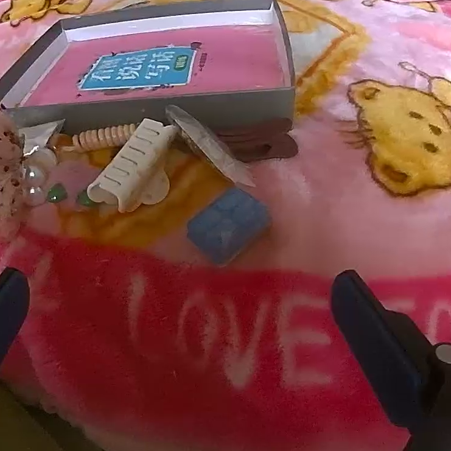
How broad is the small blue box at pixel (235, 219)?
My estimate is 4.5 centimetres.

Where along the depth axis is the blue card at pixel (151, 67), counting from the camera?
About 40.2 centimetres from the camera.

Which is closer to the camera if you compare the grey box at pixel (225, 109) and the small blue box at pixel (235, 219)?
The small blue box, it seems.

